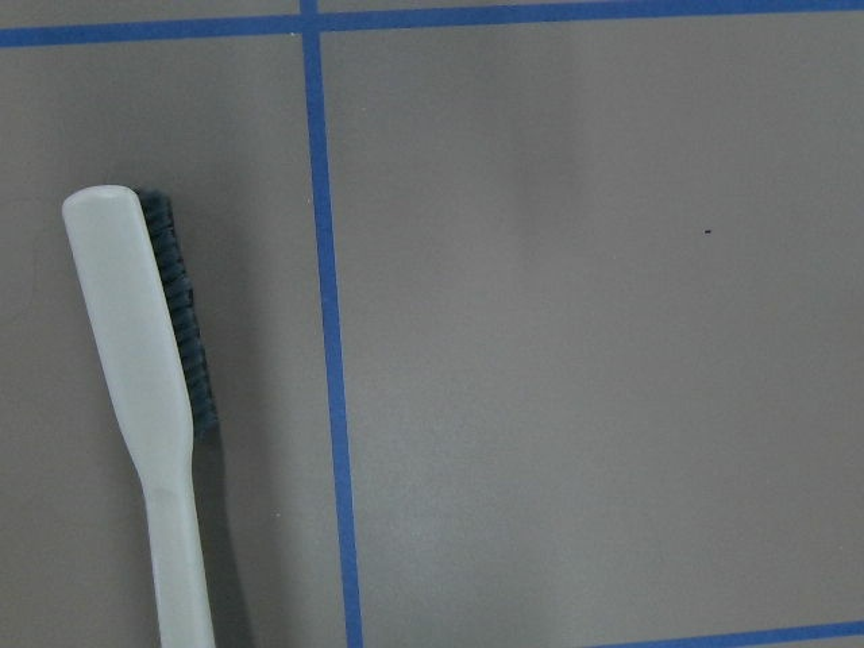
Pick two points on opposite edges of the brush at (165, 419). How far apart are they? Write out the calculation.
Real size ≈ 22.6 cm
Endpoints: (112, 185), (210, 614)
Apparent size = √((210 - 112)² + (614 - 185)²) = 440 px
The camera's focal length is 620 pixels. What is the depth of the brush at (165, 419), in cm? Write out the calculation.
Depth = focal length · real size / apparent size = 620 · 22.6 / 440 = 31.8 cm
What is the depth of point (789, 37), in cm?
36.8
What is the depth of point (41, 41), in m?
0.35
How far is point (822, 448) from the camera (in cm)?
39.6
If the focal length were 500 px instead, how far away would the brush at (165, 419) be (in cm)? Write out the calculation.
Depth = focal length · real size / apparent size = 500 · 22.6 / 440 = 25.7 cm
